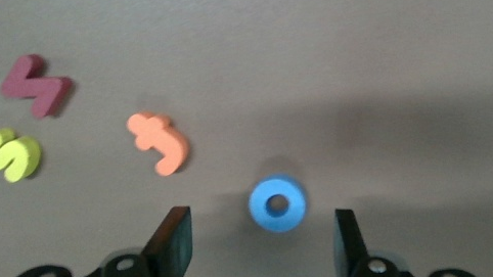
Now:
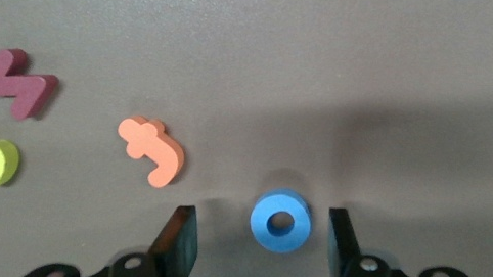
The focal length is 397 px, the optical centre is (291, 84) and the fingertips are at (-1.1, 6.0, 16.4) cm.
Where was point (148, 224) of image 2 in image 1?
[156, 211]
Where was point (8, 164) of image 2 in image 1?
[31, 158]
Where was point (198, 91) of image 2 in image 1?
[199, 87]
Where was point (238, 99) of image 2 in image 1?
[236, 93]
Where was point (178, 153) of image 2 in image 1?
[182, 144]
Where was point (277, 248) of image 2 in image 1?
[275, 228]
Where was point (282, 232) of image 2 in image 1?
[280, 213]
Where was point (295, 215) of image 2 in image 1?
[290, 197]
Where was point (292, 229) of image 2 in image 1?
[288, 210]
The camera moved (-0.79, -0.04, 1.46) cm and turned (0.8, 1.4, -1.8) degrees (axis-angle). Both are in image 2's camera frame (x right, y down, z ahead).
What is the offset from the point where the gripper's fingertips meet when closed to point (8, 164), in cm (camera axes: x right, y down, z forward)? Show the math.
In image 1: (31, 158)
Lens distortion: small
With the camera's turn undone = (31, 158) rotated by (-0.8, -1.4, 1.8) degrees = (14, 157)
Shift in y = 157 - 164 = -7 px, too small to triangulate
Depth ~ 16.8 cm
Right of the camera = (x - centre x) * depth / focal length = (8 - 291) * 16.8 / 397 = -12.0 cm
Down from the camera = (y - centre y) * depth / focal length = (164 - 84) * 16.8 / 397 = 3.4 cm
From the fingertips = (right, down, depth) - fingertips = (-12.0, 3.4, 16.8) - (-1.1, 6.0, 16.4) = (-10.9, -2.6, 0.4) cm
If I closed now, would that point be between the fingertips? no
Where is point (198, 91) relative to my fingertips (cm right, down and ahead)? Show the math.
In image 1: (199, 87)
Lens distortion: small
With the camera's turn undone = (199, 87) rotated by (-0.8, -1.4, 1.8) degrees = (189, 90)
Shift in x = 189 - 198 = -9 px, too small to triangulate
Depth ~ 16.7 cm
Right of the camera = (x - centre x) * depth / focal length = (198 - 291) * 16.7 / 397 = -3.9 cm
Down from the camera = (y - centre y) * depth / focal length = (91 - 84) * 16.7 / 397 = 0.3 cm
From the fingertips = (right, down, depth) - fingertips = (-3.9, 0.3, 16.7) - (-1.1, 6.0, 16.4) = (-2.8, -5.7, 0.3) cm
If I closed now, would that point be between the fingertips? no
